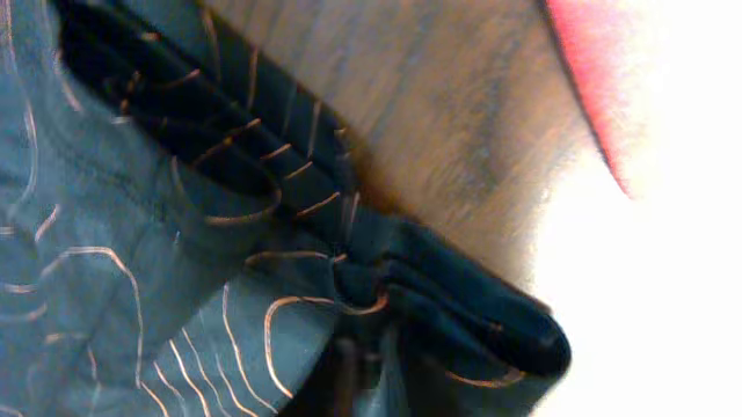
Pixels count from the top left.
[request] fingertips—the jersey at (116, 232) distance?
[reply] 6.5 cm
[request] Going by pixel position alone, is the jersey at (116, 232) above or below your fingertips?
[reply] above
